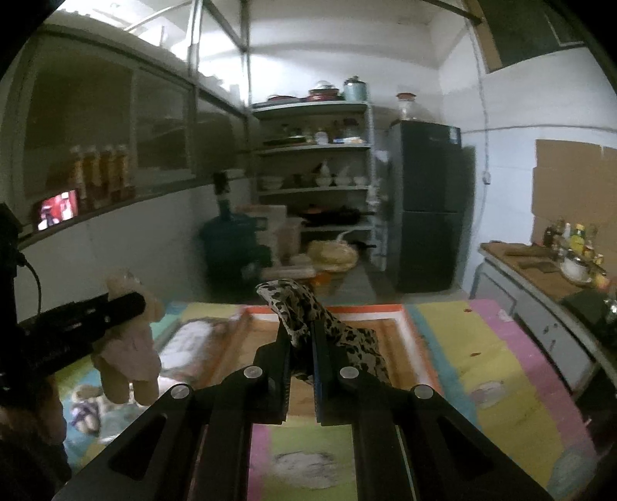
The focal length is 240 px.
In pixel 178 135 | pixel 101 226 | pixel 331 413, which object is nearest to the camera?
pixel 331 413

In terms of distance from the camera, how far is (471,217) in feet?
5.65

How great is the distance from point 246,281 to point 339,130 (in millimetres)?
1694

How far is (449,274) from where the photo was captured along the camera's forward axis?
1.94m

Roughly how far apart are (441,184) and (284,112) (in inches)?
57.65

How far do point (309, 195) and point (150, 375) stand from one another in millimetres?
2125

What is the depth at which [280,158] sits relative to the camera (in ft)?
6.74

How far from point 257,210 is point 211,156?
0.51 meters

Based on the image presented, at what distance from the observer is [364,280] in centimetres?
120.9

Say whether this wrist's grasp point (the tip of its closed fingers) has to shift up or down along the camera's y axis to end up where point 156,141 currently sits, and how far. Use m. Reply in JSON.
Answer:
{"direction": "up", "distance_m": 0.565}

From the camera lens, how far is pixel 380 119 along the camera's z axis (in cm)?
191.2

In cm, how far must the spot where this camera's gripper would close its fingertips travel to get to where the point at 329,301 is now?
94.8

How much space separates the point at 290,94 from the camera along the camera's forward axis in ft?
6.21

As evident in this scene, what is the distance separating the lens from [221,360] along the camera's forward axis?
1.048 ft

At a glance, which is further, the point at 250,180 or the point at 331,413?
the point at 250,180

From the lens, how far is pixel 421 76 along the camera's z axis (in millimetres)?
1672

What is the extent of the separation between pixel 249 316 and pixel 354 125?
206.0 cm

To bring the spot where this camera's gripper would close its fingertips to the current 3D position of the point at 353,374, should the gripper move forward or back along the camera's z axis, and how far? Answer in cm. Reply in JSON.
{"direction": "back", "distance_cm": 5.4}

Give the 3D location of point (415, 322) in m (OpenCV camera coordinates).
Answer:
(0.213, 0.113, 0.412)

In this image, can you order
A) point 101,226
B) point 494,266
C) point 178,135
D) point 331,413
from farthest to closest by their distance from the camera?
point 178,135 > point 494,266 > point 101,226 > point 331,413

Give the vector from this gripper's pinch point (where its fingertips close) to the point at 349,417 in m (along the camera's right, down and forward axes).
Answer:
(0.013, 0.013, -0.066)

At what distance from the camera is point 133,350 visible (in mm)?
141

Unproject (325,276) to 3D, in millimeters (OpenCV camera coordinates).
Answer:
(93, 58, 1065)

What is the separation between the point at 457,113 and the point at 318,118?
137.0cm

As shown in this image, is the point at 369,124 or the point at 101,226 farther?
the point at 369,124

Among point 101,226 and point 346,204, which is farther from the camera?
point 346,204

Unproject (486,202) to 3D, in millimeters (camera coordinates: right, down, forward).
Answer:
(1485, -497, 1479)
